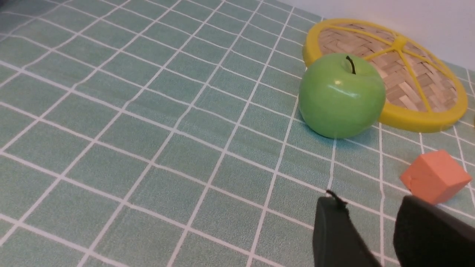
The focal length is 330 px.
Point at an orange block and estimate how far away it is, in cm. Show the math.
Pixel: (434, 178)
Endpoints: (416, 158), (452, 196)
Size in pixels = sqrt((452 - 416)^2 + (196 - 158)^2) = 52 px
Physical size: about 4.5 cm
Distance from the camera = focal length * physical size / size in pixels = 330 * 4.5 / 52 = 28.6 cm
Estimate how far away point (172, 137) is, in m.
0.28
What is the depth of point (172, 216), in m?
0.23
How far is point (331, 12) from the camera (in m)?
0.52
